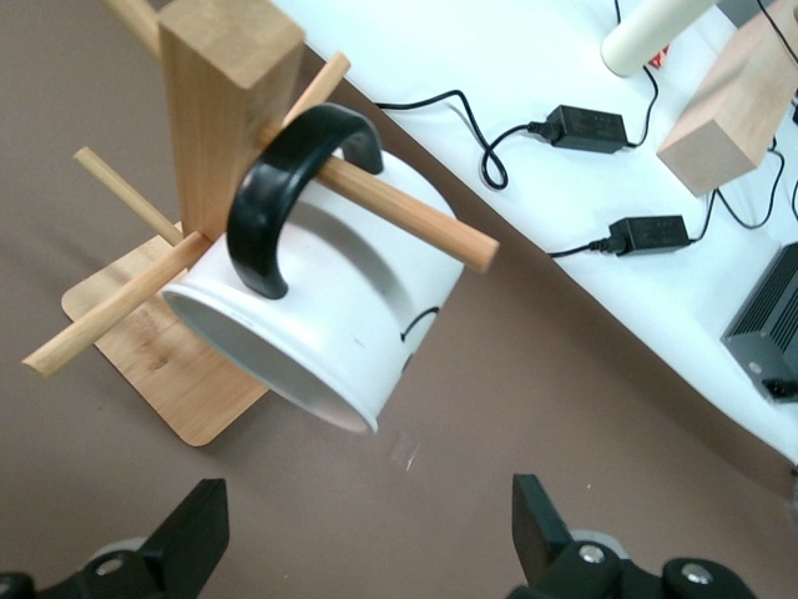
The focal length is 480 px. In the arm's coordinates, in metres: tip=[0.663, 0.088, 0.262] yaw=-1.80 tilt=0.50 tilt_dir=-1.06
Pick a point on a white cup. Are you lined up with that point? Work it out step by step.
White cup: pixel (333, 343)
Spot straight below the gripper: (275, 451)
Offset right in the picture ≈ -0.019 m, after correcting for the viewing angle (in raw pixels, the point is right of the landing spot)
Offset up in the picture ≈ 0.045 m
Picture right, in the arm's axes = (cos(yaw), sin(yaw)) = (cos(-1.80), sin(-1.80)) = (-0.227, -0.974)
Picture up, in the arm's axes = (-sin(yaw), cos(yaw)) = (0.974, -0.227)
Move = offset right * picture right + offset up * picture up = -0.019 * (-0.227, -0.974) + 0.045 * (0.974, -0.227) = (0.048, 0.008) m
Goal = tip + move = (0.663, 0.088) + (0.048, 0.008) = (0.711, 0.096) m
Distance to move = sqrt(0.048^2 + 0.008^2) = 0.049 m
Lined up (within 0.02 m)? 0.049 >= 0.02, so no
